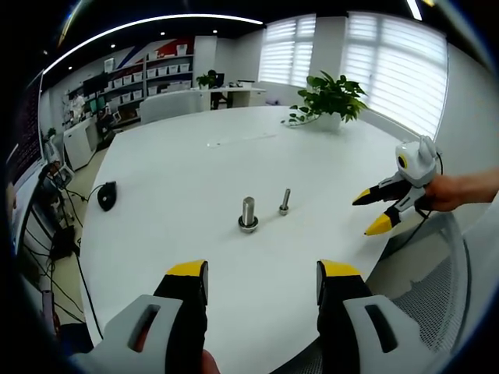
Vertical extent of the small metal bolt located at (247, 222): 7 centimetres
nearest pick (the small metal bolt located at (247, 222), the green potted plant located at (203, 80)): the small metal bolt
